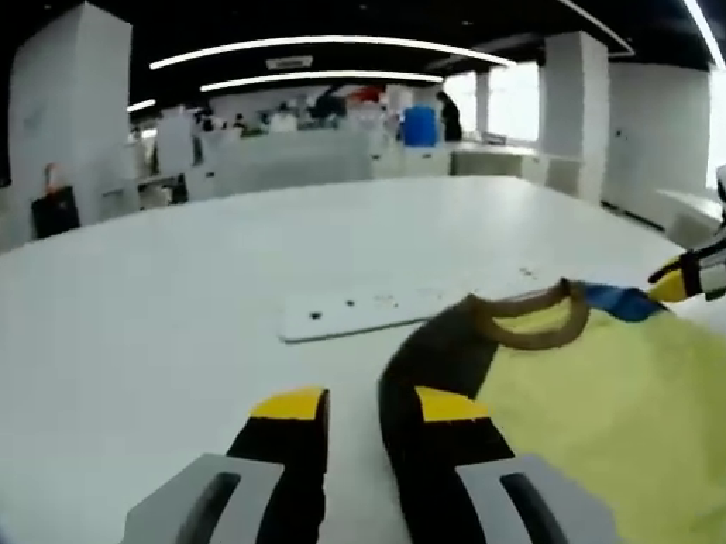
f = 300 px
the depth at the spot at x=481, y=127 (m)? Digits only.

5.048

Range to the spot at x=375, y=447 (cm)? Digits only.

14.2

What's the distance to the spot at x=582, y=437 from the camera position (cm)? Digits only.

11.9

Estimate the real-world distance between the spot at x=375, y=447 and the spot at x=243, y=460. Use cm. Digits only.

9.8

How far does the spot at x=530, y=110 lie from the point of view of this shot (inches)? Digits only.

154.7

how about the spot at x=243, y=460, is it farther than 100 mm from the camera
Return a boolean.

false

